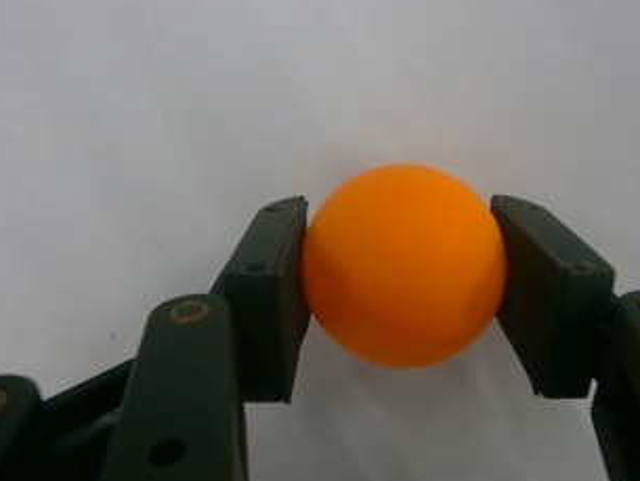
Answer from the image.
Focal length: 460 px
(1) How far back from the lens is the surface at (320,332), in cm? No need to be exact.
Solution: 12 centimetres from the camera.
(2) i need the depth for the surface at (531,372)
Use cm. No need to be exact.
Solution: About 8 centimetres.
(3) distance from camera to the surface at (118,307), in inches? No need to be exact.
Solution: The surface at (118,307) sits about 5 inches away.
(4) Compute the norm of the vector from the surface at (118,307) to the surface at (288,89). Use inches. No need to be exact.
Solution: Approximately 3 inches.
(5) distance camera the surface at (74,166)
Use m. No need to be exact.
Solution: The surface at (74,166) sits about 0.13 metres away.
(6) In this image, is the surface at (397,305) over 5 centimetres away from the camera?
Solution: yes
